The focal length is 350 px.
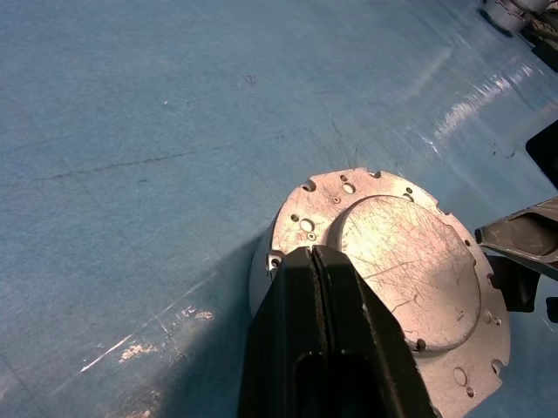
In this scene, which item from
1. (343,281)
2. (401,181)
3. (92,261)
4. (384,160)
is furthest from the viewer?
(384,160)

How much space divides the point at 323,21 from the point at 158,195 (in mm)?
253

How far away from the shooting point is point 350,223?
0.375ft

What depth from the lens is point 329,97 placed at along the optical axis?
0.243 meters

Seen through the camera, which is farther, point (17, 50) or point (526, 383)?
point (526, 383)

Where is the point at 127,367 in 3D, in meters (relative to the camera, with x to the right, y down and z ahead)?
(-0.048, 0.049, 0.108)

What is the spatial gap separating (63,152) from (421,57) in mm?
363

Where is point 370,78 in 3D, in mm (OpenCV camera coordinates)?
(78, -112, 287)

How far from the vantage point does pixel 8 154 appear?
0.127 m

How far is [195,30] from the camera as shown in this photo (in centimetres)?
22.2

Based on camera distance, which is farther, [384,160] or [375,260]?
[384,160]

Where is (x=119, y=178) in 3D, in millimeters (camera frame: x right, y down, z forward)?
(-65, -14, 141)

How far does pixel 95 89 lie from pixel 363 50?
23.9 centimetres

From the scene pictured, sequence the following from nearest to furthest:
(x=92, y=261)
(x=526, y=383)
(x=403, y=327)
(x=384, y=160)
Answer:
(x=403, y=327) → (x=92, y=261) → (x=526, y=383) → (x=384, y=160)

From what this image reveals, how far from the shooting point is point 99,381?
0.103m

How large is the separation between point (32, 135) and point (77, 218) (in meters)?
0.042

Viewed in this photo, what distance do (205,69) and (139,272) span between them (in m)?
0.133

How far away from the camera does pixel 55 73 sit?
15.7 centimetres

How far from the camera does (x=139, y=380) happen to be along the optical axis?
10.7 centimetres

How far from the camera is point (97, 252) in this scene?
122 mm

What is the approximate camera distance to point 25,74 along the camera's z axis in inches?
5.89

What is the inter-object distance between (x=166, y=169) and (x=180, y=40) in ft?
0.340

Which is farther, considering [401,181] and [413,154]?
[413,154]
